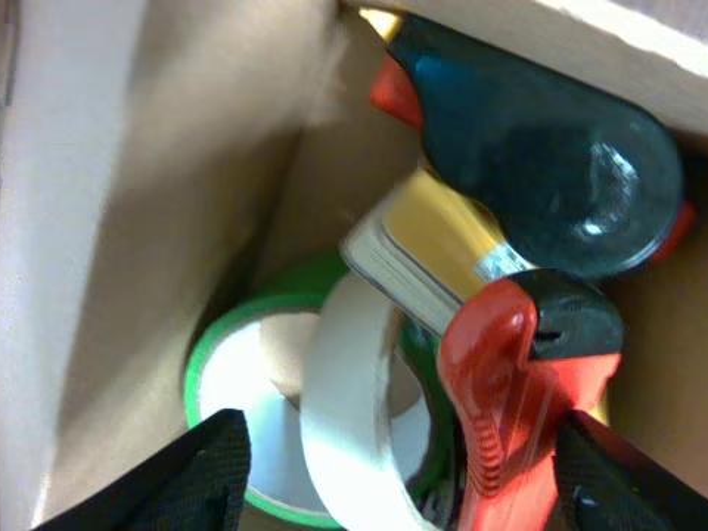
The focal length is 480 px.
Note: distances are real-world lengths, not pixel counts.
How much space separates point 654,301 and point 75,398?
0.525 feet

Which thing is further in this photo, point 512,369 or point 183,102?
point 183,102

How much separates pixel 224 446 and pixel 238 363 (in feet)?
0.35

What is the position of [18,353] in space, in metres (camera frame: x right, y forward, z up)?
(-0.099, 0.150, -0.026)

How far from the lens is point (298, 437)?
206 mm

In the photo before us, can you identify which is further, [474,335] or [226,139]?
[226,139]

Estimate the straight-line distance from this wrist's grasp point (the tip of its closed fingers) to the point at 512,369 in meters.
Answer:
0.03

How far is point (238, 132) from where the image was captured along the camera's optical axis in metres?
0.13

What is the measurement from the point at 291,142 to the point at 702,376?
0.14 meters

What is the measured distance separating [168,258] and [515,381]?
0.302 feet

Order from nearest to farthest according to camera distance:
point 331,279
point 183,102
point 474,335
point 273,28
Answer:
point 474,335
point 183,102
point 273,28
point 331,279

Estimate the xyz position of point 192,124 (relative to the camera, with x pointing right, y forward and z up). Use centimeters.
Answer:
(-3.6, 11.2, 3.2)

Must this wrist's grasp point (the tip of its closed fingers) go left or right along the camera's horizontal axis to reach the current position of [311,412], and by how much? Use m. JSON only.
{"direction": "left", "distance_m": 0.018}

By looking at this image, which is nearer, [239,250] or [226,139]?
[226,139]

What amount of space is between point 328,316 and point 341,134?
77mm

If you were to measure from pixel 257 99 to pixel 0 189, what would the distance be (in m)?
0.12

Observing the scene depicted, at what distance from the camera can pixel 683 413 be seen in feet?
0.37

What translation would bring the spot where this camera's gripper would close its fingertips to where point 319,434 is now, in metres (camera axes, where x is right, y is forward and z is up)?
(-0.016, 0.028, -0.009)

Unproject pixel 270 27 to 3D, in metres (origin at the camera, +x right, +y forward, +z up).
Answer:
(-0.021, 0.125, 0.061)

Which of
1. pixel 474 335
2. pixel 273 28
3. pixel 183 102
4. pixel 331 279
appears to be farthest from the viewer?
pixel 331 279

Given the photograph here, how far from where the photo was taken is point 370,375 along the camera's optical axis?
116 mm

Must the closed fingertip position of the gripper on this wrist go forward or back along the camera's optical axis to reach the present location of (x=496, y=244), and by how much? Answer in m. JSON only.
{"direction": "forward", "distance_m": 0.027}

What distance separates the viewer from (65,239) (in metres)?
0.11

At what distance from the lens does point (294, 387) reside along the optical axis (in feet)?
0.70

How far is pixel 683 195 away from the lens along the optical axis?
0.11 metres

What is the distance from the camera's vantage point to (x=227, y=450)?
88mm

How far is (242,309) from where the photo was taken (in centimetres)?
15.3
